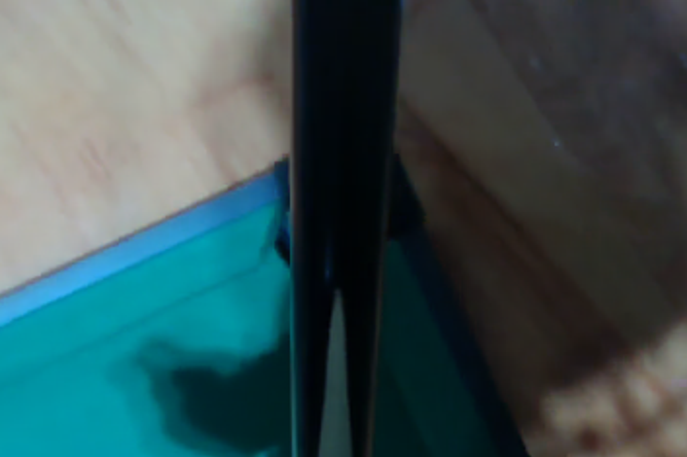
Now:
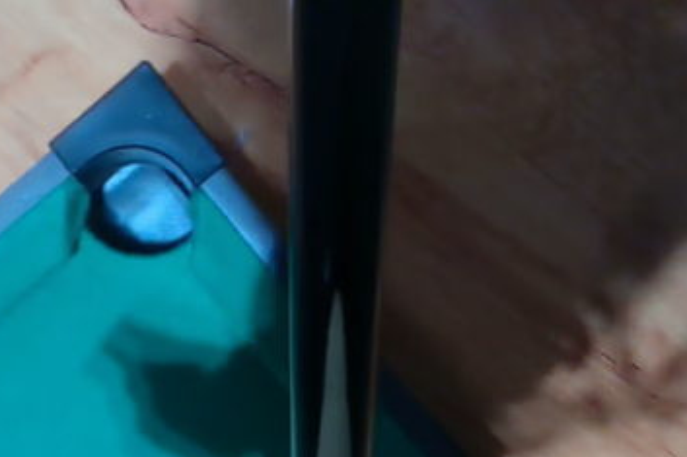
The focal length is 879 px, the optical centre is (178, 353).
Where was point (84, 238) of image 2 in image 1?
[272, 254]
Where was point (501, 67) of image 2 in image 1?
[658, 196]
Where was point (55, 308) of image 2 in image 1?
[228, 308]
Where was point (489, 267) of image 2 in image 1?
[602, 371]
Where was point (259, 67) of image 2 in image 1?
[444, 140]
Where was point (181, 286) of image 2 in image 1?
hidden
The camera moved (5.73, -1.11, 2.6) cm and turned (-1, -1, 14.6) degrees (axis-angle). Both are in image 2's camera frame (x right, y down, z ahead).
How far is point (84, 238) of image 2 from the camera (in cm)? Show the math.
Match in image 1: (272, 254)
Lens distortion: small
Corrected for the turn = (272, 254) rotated by (1, 1, -14.6) degrees = (258, 216)
Shift in x = 258 − 84 = 174 px
Pixels from centre = 258 − 178 = 80 px
Depth = (focal length × move right − pixels from centre × move ahead) ÷ shift = (879 × 5.73 − 80 × 2.6) ÷ 174 = (5036.67 − 208) ÷ 174 = 4828.67 ÷ 174 = 27.8 cm
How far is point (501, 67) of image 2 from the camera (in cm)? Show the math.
Match in image 1: (658, 196)
Lens distortion: small
Corrected for the turn = (658, 196) rotated by (1, 1, -14.6) degrees = (622, 59)
Shift in x = 622 − 501 = 121 px
Pixels from centre = 622 − 178 = 444 px
Depth = (focal length × move right − pixels from centre × move ahead) ÷ shift = (879 × 5.73 − 444 × 2.6) ÷ 121 = (5036.67 − 1154.4) ÷ 121 = 3882.27 ÷ 121 = 32.1 cm
